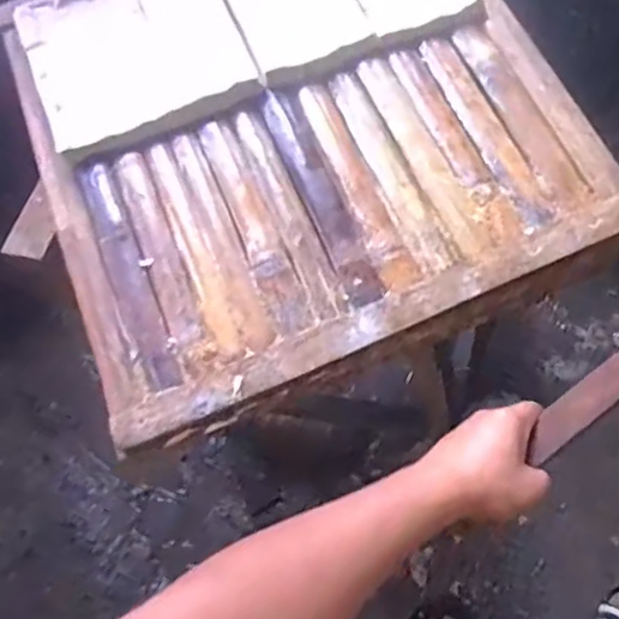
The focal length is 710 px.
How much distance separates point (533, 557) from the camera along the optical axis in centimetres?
131.9

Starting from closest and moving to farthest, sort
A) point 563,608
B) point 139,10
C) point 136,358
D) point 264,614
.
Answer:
point 264,614 < point 136,358 < point 139,10 < point 563,608

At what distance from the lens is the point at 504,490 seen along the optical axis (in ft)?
1.91

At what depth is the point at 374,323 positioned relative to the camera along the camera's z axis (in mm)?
655

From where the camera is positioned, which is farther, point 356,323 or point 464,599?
point 464,599

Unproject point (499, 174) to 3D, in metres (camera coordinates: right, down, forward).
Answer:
(0.195, -0.139, 0.699)

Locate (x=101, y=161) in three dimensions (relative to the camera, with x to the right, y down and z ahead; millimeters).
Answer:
(-214, -157, 764)

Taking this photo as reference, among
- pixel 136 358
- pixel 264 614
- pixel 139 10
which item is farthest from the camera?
pixel 139 10

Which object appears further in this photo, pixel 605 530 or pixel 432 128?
pixel 605 530

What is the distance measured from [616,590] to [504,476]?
838 mm

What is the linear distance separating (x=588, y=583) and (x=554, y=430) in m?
0.81

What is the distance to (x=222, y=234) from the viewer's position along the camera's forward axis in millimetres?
743

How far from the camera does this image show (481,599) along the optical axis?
4.320ft

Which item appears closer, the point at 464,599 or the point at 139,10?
the point at 139,10

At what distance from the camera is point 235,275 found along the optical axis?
724 millimetres

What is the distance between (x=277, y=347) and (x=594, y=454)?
36.00 inches

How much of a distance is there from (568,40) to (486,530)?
932 mm

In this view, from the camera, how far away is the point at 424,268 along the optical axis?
26.45 inches

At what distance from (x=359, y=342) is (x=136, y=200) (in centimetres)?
29.2

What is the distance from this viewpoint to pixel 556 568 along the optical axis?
1296 mm

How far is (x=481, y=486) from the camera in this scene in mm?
575

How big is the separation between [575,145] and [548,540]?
87.8 centimetres

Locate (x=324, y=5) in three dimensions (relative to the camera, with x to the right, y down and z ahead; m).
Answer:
(0.022, -0.456, 1.029)
